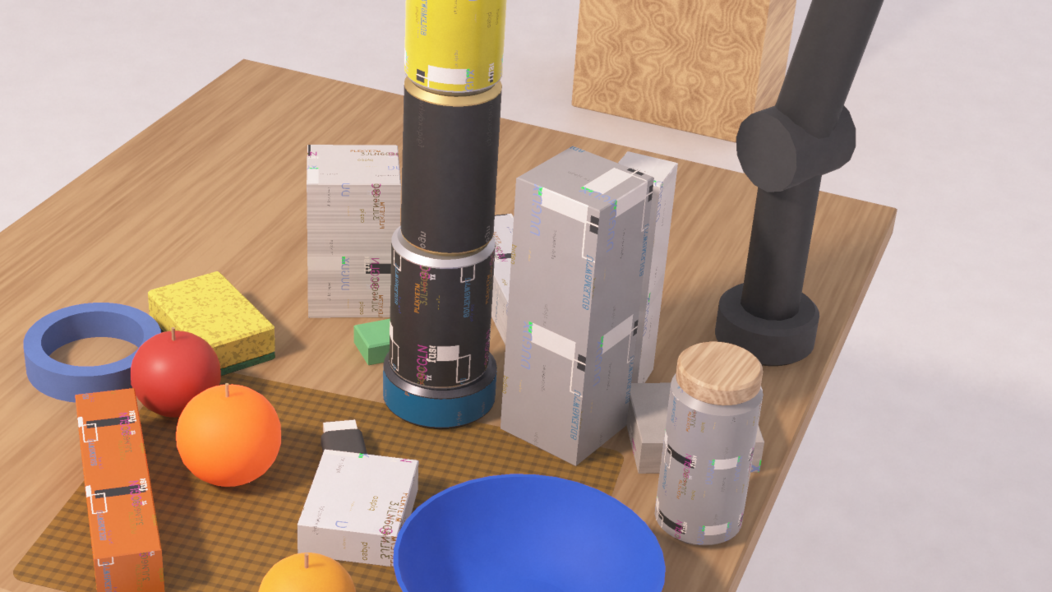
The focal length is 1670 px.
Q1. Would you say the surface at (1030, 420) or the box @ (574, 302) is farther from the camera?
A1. the surface at (1030, 420)

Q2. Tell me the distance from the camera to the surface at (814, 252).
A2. 150 centimetres

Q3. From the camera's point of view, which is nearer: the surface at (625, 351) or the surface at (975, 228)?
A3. the surface at (625, 351)

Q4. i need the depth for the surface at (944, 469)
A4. 225 centimetres

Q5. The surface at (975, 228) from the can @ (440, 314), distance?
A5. 185 centimetres

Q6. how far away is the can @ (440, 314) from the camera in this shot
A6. 118 centimetres

